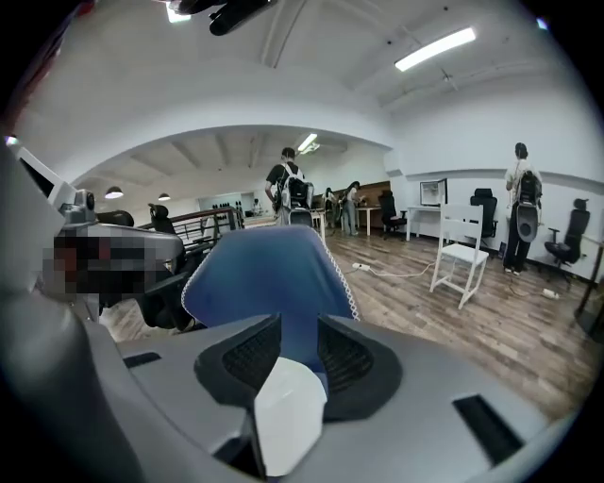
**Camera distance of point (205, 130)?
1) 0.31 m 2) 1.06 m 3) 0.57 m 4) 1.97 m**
2)

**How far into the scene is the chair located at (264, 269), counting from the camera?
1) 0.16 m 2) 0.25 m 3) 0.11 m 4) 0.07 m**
2)

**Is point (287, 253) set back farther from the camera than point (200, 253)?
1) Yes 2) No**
2)

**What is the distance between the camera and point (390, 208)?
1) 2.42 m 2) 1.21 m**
1)

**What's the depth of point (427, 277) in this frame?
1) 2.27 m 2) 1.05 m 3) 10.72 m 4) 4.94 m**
2)

